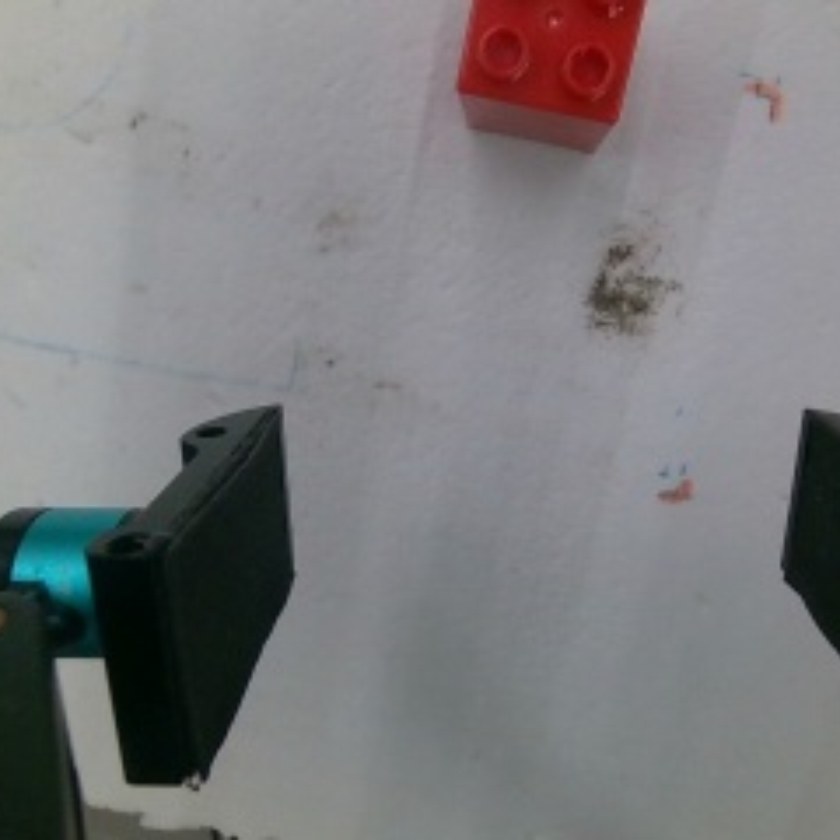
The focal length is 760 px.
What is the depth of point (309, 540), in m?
0.204
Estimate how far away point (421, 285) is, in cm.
18.9
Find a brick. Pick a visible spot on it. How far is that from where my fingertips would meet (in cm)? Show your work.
Where the fingertips would meet: at (530, 470), depth ~ 11.4 cm
Brick: at (551, 64), depth ~ 14.1 cm
Forward = object depth - fingertip depth = 14.1 - 11.4 = 2.7 cm
Right of the fingertips ~ 0.6 cm
Down from the fingertips ~ -7.4 cm
Straight-line distance = sqrt(forward**2 + right**2 + down**2) = sqrt(2.7**2 + 0.6**2 + (-7.4)**2) = 7.9 cm
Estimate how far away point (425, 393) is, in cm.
19.4
